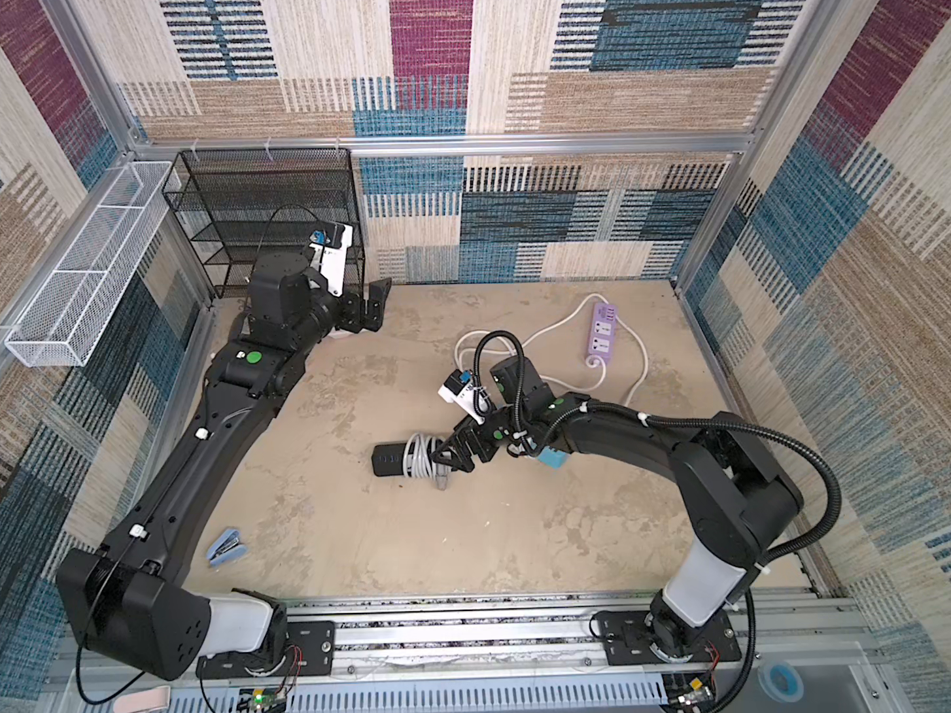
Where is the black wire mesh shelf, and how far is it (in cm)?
(240, 210), 110.2 cm
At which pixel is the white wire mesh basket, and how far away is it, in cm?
(67, 320), 72.0 cm
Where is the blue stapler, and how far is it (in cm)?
(229, 547), 82.3 cm
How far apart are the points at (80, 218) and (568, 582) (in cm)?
98.7
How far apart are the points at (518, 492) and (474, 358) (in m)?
0.282
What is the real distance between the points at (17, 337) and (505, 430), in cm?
68.8
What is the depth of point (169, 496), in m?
0.434
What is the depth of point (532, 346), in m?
1.111
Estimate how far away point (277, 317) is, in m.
0.537
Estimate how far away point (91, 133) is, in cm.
86.0
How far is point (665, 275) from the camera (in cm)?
126.1
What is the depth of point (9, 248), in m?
0.680
